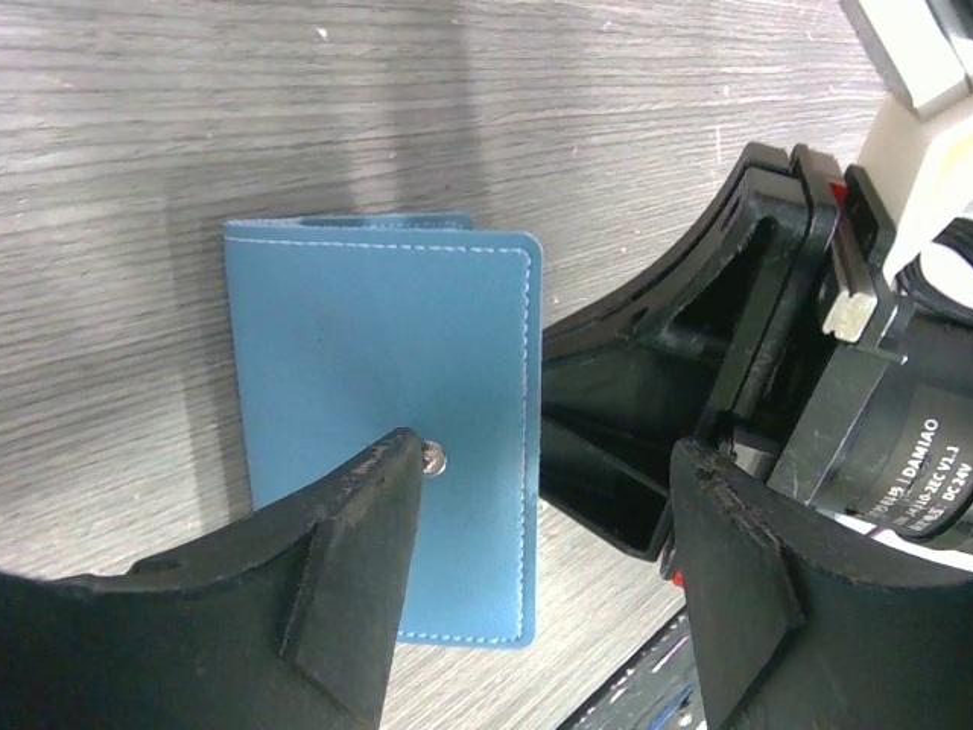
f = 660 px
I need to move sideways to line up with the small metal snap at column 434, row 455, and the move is 0.026m left.
